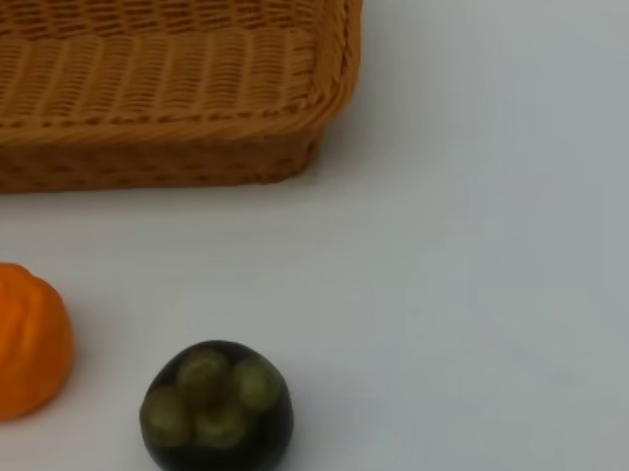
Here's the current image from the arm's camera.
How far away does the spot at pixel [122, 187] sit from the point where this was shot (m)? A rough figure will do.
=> 0.54
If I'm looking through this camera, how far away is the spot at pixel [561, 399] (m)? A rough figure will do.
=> 0.43
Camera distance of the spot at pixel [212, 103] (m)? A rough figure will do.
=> 0.61
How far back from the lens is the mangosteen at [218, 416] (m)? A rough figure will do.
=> 0.38
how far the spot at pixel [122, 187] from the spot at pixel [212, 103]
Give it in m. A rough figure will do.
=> 0.09
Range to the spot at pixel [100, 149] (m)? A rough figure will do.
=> 0.50
